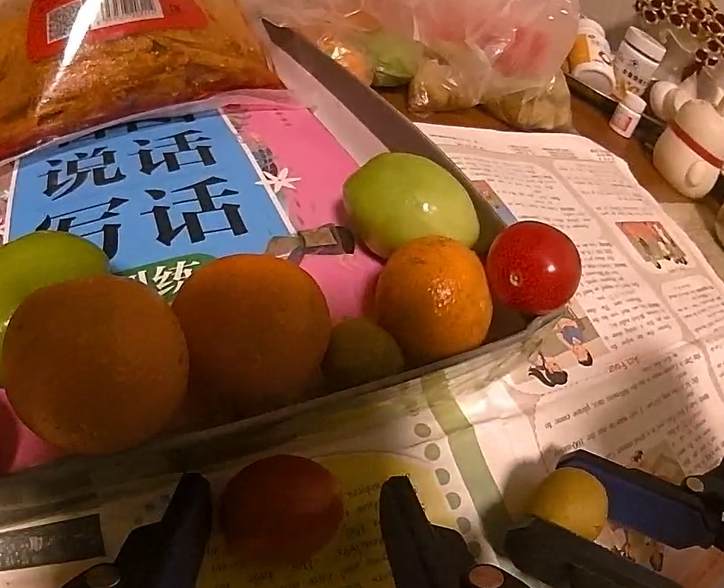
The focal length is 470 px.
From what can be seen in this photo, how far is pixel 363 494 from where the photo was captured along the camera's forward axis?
0.128m

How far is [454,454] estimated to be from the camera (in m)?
0.143

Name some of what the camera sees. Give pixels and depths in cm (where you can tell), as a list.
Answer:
- red tomato (284, 505): 9.7 cm
- snack packet (105, 20): 18.0 cm
- cardboard tray (128, 481)

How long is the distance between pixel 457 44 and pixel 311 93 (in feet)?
0.375

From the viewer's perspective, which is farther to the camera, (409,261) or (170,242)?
(170,242)

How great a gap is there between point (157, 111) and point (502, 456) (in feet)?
0.733

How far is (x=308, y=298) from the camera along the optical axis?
11.3 centimetres

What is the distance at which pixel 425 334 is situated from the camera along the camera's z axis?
0.419 feet

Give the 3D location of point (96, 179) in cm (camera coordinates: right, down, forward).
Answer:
(-11.5, -5.5, 18.1)

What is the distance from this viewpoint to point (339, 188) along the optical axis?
20.8 centimetres

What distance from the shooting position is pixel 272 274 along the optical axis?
111 millimetres

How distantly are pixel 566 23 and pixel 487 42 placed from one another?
0.192 ft

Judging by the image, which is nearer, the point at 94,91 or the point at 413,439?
the point at 413,439

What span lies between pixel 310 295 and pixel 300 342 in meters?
0.012

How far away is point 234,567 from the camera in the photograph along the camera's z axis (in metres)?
0.105

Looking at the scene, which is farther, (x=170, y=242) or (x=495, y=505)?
(x=170, y=242)

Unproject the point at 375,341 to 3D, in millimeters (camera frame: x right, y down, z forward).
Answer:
(4, 13, 126)

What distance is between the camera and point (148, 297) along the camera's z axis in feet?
0.286
